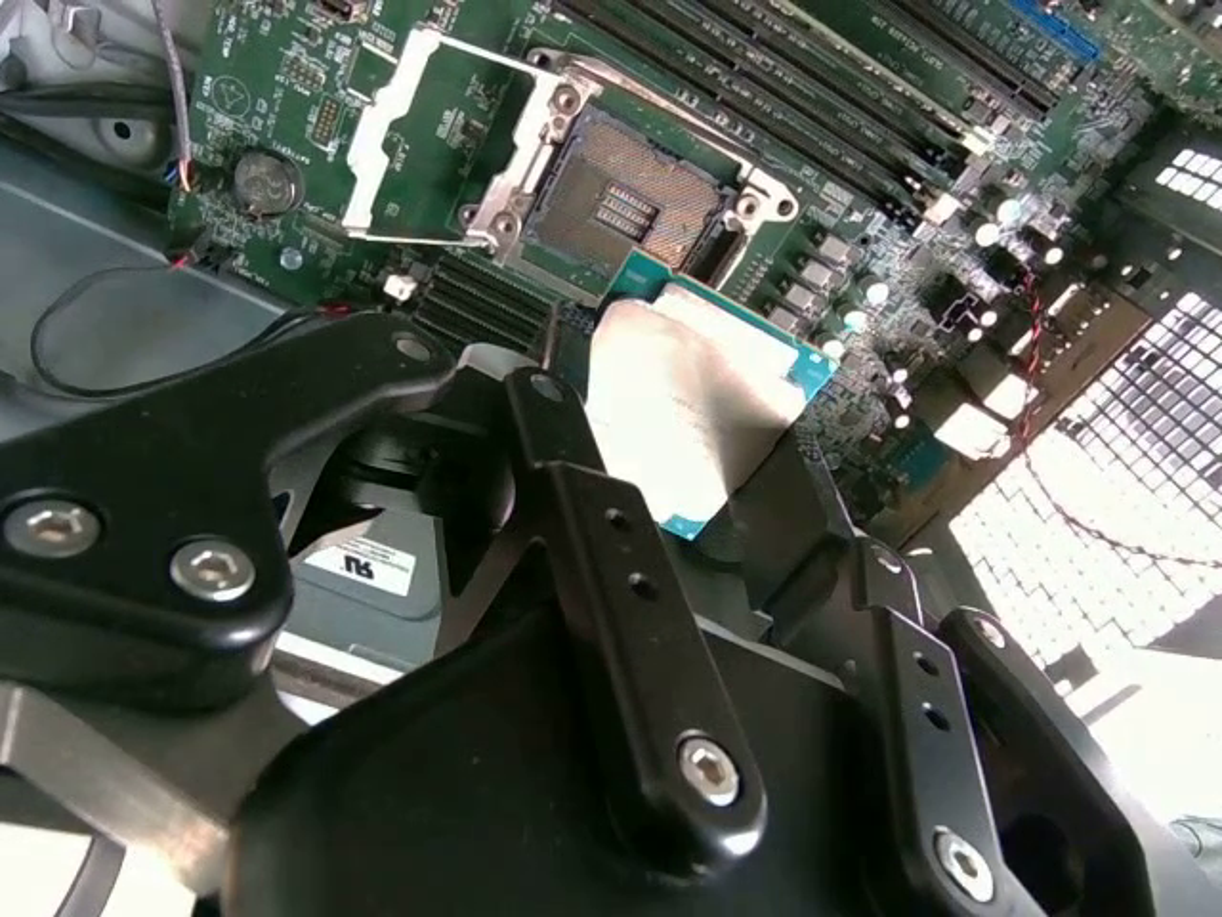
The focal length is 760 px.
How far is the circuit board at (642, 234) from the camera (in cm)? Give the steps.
Actual size ~ 31.7 cm
Edges: (174, 234), (1068, 234)
Size in pixels = 1068 - 174 = 894 px
Distance from the camera = focal length * actual size / size in pixels = 760 * 31.7 / 894 = 26.9 cm
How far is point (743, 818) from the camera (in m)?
0.06
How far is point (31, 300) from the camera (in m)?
0.22
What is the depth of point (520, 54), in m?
0.24
